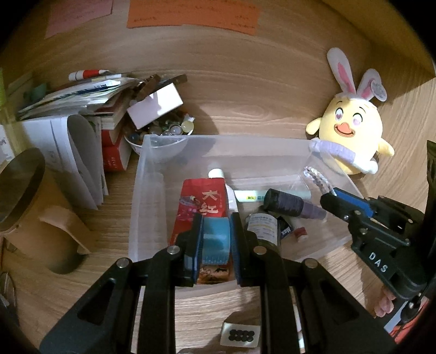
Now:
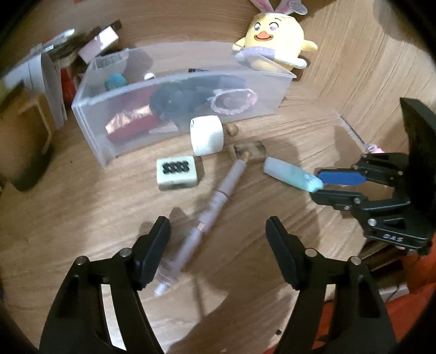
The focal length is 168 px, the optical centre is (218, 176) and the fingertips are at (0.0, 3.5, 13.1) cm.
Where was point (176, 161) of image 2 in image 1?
[244, 330]
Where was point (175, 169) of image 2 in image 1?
[240, 337]
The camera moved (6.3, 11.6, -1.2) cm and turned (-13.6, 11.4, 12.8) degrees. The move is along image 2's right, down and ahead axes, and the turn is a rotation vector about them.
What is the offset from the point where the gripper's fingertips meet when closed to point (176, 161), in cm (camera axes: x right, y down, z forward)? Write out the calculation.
Match in image 1: (244, 330)
Lens distortion: too large to triangulate
Depth ~ 14.5 cm
Right of the camera = (x - centre x) * depth / focal length = (176 - 218) * 14.5 / 168 = -3.6 cm
Down from the camera = (y - centre y) * depth / focal length = (161 - 176) * 14.5 / 168 = -1.3 cm
From the fingertips = (right, down, depth) - fingertips = (-3.6, -1.3, 14.5) - (0.0, 3.5, 13.1) = (-3.6, -4.8, 1.4) cm
Between the fingers? no
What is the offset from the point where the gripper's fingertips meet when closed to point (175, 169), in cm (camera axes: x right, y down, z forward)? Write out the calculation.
Match in image 1: (240, 337)
Lens distortion: too large to triangulate
Depth ~ 14.0 cm
Right of the camera = (x - centre x) * depth / focal length = (175 - 218) * 14.0 / 168 = -3.6 cm
Down from the camera = (y - centre y) * depth / focal length = (169 - 176) * 14.0 / 168 = -0.6 cm
From the fingertips = (right, down, depth) - fingertips = (-3.6, -0.6, 14.0) - (0.0, 3.5, 13.1) = (-3.6, -4.1, 0.9) cm
Between the fingers? no
